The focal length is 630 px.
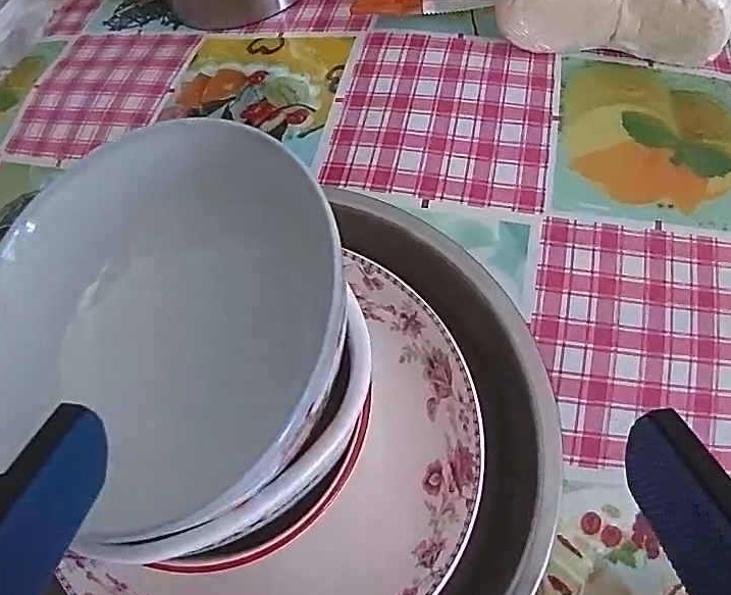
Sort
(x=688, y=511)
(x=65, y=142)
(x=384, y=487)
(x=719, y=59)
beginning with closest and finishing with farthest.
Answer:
(x=688, y=511) < (x=384, y=487) < (x=719, y=59) < (x=65, y=142)

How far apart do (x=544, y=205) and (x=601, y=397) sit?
103 millimetres

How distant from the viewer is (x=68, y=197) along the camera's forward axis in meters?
0.171

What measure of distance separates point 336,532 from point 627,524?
0.123m

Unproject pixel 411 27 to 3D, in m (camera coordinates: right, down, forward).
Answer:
(0.030, -0.173, 0.376)

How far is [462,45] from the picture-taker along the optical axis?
363mm

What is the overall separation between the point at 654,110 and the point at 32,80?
1.451ft

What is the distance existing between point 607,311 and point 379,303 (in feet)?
0.368

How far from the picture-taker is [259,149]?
15.6 centimetres

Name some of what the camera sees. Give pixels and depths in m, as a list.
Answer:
- blue bowl [157, 324]: 0.169 m
- steel plate [514, 426]: 0.213 m
- flowered plate [432, 487]: 0.225 m

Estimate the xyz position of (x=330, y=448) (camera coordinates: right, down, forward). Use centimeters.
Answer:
(-0.8, 3.6, 14.7)

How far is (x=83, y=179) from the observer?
170mm

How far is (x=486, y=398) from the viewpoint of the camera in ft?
0.725

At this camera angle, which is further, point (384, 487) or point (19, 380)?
point (384, 487)

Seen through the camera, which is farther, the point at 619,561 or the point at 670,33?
the point at 670,33

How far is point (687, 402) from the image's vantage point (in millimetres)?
258

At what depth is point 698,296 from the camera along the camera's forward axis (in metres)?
0.277

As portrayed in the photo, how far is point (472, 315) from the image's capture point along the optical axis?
23.4cm
